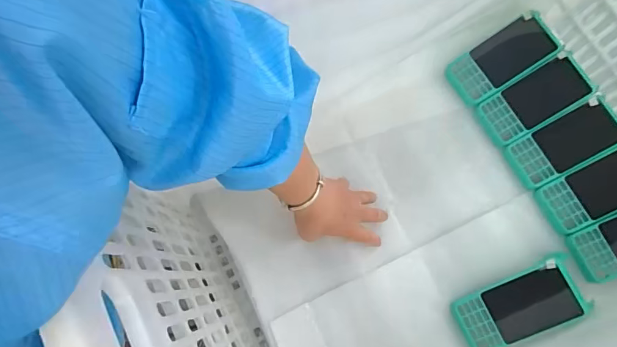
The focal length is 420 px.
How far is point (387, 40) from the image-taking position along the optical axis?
434 mm

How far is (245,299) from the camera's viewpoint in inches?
22.97

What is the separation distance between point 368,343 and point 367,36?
0.382 m

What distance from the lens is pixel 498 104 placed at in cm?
61.5

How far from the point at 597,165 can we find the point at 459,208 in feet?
0.640

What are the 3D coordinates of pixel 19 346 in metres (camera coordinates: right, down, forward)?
(-0.220, 0.132, 0.323)

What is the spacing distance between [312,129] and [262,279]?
22.2 centimetres

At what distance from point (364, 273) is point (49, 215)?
458mm

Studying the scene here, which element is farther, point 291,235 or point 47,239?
point 291,235

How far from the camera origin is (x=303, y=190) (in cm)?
45.1

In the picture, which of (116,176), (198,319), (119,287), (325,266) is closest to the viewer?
(116,176)

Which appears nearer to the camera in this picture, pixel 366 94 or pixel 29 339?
pixel 29 339

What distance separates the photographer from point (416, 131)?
620 mm

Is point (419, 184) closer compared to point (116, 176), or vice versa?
point (116, 176)

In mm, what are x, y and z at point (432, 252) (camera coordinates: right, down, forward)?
(172, 109, 588)

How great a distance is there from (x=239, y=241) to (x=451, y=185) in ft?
1.018

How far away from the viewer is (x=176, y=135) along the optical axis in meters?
0.270

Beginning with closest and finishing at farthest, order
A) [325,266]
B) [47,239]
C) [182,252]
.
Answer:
1. [47,239]
2. [182,252]
3. [325,266]

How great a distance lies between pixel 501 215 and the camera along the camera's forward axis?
59.3cm

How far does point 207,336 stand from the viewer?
0.397 m

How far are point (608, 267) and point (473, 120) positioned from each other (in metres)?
0.262

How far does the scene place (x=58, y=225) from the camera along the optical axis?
175 millimetres

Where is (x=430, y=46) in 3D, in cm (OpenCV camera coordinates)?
(18.2, -18.8, 62.9)
